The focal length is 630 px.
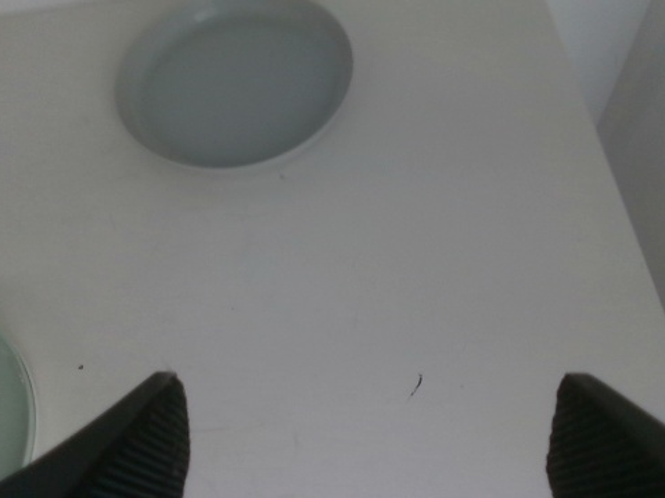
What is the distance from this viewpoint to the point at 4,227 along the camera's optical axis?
1.537 ft

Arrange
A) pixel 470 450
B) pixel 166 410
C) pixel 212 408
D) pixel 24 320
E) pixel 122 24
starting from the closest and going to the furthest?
pixel 166 410 → pixel 470 450 → pixel 212 408 → pixel 24 320 → pixel 122 24

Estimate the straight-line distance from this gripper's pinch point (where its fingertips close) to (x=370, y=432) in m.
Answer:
0.271

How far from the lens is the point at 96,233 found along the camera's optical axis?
1.504 ft

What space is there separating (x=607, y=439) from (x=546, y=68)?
1.423ft

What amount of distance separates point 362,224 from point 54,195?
0.769 feet

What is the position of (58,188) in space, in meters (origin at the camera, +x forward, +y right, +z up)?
(0.479, -0.207, 0.046)

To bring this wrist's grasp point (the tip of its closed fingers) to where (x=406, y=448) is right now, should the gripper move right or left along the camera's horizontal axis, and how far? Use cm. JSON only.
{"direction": "right", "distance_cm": 3.6}

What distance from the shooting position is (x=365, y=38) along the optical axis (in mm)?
509

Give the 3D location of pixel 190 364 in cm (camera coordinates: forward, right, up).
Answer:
(40.8, -9.2, -7.5)

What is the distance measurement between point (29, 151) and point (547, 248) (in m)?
0.396

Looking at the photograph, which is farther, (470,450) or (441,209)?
(441,209)

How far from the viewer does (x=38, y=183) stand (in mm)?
482

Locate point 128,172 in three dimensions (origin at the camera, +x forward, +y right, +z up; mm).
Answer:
(478, -155, 58)

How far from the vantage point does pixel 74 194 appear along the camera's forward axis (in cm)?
47.5

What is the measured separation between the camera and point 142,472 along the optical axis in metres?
0.096

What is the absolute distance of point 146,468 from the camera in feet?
0.319

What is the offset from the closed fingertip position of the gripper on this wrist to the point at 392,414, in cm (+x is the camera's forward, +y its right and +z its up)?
(26.2, 2.9, -6.9)

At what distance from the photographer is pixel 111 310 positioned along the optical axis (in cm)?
43.1

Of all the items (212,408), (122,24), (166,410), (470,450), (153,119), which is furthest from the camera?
(122,24)

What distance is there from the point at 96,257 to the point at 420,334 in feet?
0.771

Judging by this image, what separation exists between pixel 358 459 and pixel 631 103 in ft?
1.823

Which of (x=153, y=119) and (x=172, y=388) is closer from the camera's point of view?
(x=172, y=388)

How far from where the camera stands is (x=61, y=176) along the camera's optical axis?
1.585 ft

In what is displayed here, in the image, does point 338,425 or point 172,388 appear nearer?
point 172,388

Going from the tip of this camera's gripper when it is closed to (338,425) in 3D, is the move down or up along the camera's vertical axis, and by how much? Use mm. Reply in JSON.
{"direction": "down", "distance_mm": 76}

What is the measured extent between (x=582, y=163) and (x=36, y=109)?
16.72 inches
